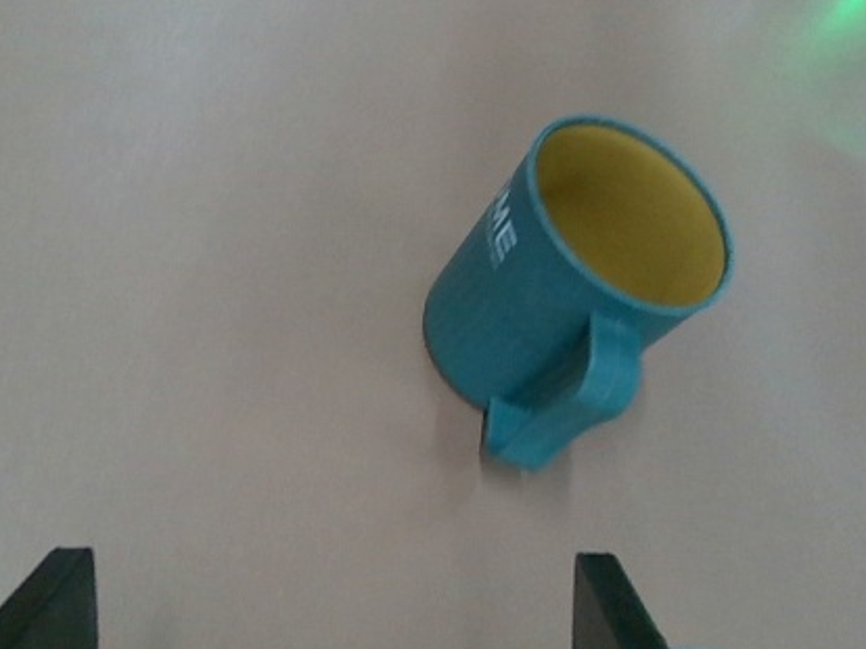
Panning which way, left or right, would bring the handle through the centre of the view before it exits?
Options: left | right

right

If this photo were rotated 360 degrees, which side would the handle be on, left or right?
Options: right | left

right

